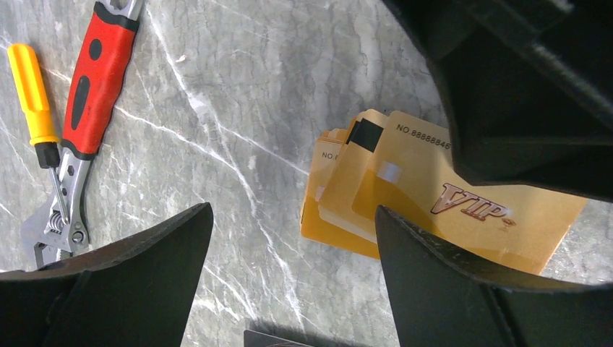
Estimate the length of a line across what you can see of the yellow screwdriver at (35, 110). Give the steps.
Actual size ≈ 14.5 cm
Edge pixels: (18, 44), (66, 223)
Apparent size = √((66 - 18)² + (223 - 44)²) = 185 px
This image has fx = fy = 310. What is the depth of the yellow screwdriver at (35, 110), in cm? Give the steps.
Distance from the camera = focal length · actual size / apparent size = 310 · 14.5 / 185 = 24.3 cm
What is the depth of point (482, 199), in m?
0.136
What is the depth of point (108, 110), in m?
0.226
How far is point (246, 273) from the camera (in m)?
0.207
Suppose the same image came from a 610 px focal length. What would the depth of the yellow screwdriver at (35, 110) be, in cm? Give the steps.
Distance from the camera = focal length · actual size / apparent size = 610 · 14.5 / 185 = 47.8 cm
